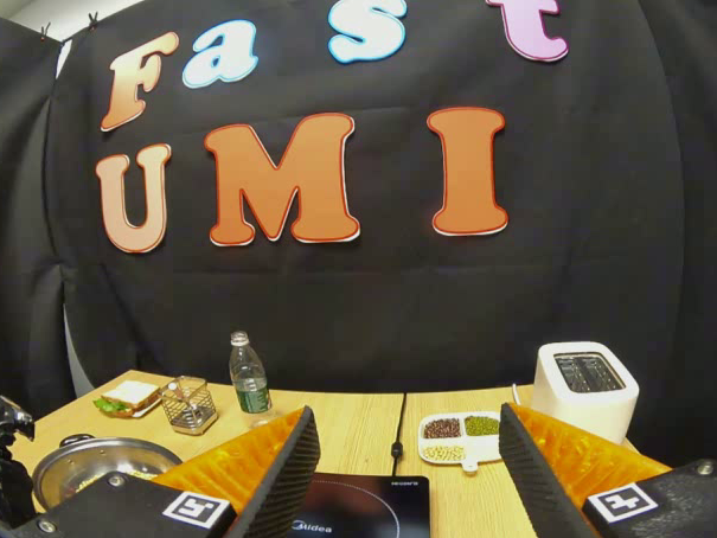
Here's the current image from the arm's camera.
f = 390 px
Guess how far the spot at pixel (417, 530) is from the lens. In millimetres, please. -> I'd say 332 millimetres.
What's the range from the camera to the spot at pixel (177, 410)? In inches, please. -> Estimated at 25.0 inches.
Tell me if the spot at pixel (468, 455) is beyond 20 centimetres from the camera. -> yes
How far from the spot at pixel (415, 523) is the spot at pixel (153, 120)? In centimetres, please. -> Around 113.5 centimetres, point to point.
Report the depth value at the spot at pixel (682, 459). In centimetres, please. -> About 61.9 centimetres from the camera.
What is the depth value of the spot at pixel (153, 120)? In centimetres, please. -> 85.3 centimetres, roughly.
